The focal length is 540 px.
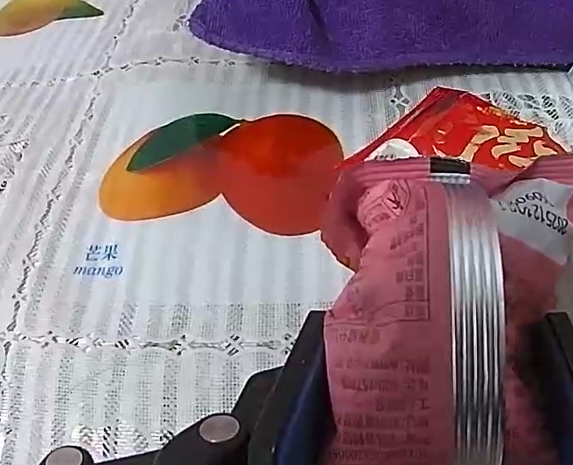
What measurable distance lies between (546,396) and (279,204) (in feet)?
0.323

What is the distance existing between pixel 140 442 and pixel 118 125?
11.5 cm

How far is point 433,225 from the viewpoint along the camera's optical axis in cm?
9.3

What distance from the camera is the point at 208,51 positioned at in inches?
8.44

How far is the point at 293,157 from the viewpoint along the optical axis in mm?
175

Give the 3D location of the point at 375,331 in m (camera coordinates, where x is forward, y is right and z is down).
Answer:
(0.089, 0.015, 0.017)

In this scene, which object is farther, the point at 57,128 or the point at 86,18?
the point at 86,18

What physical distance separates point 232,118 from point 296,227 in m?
0.054

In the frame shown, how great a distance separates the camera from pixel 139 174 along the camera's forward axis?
6.94 inches

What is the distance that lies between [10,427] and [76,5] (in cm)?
21.1

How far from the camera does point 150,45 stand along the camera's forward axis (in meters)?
0.221

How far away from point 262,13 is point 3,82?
5.23 inches

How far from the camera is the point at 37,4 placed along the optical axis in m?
0.259

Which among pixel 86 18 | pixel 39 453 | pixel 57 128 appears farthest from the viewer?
pixel 86 18

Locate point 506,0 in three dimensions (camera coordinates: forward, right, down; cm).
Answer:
(17.0, 7.6, -8.5)

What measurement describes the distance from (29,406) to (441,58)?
6.97 inches

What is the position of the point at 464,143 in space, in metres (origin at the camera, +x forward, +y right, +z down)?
(0.145, 0.050, -0.025)

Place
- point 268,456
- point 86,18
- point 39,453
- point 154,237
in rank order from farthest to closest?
point 86,18, point 154,237, point 39,453, point 268,456

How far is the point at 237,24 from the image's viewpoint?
0.173 m

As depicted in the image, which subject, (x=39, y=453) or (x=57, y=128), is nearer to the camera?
(x=39, y=453)

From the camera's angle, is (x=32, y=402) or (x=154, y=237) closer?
(x=32, y=402)

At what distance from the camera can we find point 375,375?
0.087 metres

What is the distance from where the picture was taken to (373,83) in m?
0.195
